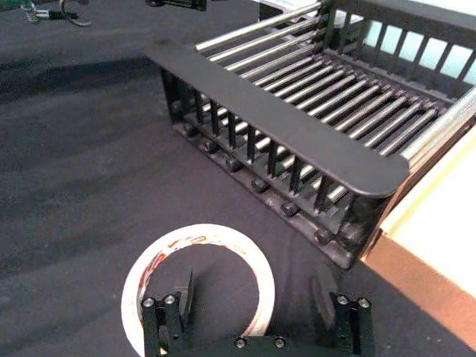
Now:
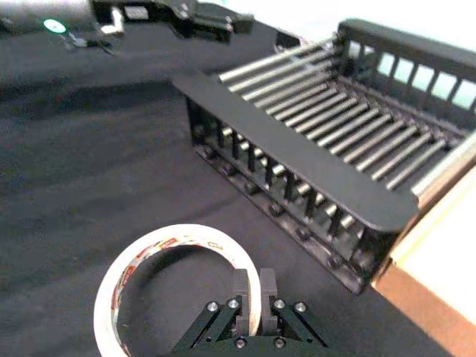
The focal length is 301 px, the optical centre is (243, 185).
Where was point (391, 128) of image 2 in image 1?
[380, 99]
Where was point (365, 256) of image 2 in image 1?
[354, 229]
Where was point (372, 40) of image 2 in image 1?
[358, 6]
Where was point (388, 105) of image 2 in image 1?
[376, 76]
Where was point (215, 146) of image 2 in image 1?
[194, 122]
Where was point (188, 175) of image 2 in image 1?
[167, 153]
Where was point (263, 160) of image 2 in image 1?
[245, 136]
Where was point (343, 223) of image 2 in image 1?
[331, 196]
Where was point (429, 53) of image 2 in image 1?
[419, 17]
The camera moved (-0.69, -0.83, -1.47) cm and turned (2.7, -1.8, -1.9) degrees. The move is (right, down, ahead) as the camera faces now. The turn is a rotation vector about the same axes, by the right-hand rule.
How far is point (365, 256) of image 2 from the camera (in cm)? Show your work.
Same point in image 1: (354, 229)
Lens distortion: small
Without the rotation = (354, 229) rotated by (-2.7, 1.8, 1.9) degrees = (364, 248)
Parallax in y = 248 - 256 = -8 px, too small to triangulate
Depth by eye ≈ 19.0 cm
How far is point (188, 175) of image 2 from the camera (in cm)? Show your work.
Same point in image 1: (167, 153)
Lens distortion: small
Without the rotation = (167, 153) rotated by (-2.7, 1.8, 1.9) degrees = (178, 165)
Parallax in x = 178 - 188 = -10 px
Pixels from centre = 178 - 243 = -65 px
Depth = (focal length * move right - pixels from centre * move ahead) / parallax = (301 * (-0.69) - (-65) * (-1.47)) / (-10) = (-207.69 - 95.55) / (-10) = -303.24 / (-10) = 30.3 cm
